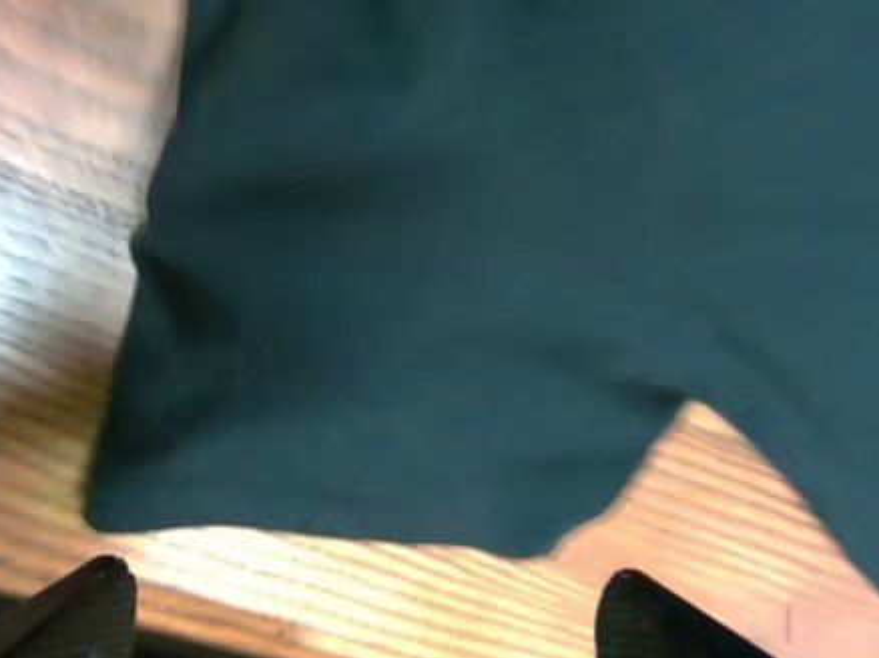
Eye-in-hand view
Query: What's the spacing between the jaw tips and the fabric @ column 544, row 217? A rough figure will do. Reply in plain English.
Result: Distance from the fingertips to the fabric: 117 millimeters.
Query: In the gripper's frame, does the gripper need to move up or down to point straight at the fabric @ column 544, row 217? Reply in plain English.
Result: It's up.
